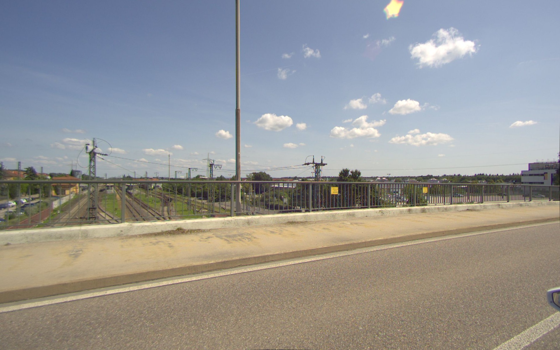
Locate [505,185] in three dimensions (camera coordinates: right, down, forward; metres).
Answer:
(11.69, 0.42, 15.05)

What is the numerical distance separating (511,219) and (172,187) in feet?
35.4

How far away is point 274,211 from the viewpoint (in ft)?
27.0

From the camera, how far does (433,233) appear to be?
24.6ft

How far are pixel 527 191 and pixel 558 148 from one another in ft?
108

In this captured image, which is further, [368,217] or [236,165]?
[368,217]

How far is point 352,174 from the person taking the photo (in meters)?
60.8

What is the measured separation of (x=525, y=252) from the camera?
5.83 m

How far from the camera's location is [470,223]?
8433 millimetres

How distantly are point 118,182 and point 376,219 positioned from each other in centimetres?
695

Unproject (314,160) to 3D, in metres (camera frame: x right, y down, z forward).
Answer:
(3.43, -1.70, 30.74)

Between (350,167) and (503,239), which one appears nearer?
(503,239)

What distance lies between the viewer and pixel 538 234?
7.62 metres

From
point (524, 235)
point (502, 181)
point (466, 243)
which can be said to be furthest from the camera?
point (502, 181)

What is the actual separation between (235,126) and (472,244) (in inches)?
249

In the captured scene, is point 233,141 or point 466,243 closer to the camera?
point 466,243

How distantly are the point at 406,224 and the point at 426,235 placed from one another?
76 cm

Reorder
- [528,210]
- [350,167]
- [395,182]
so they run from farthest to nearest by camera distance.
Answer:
[350,167] > [528,210] > [395,182]

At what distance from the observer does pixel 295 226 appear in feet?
24.6

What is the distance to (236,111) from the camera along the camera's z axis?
25.9ft

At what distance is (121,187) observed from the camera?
627 cm

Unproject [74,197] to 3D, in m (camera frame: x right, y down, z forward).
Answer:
(-4.21, 0.40, 5.82)

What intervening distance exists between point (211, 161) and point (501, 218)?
5845cm
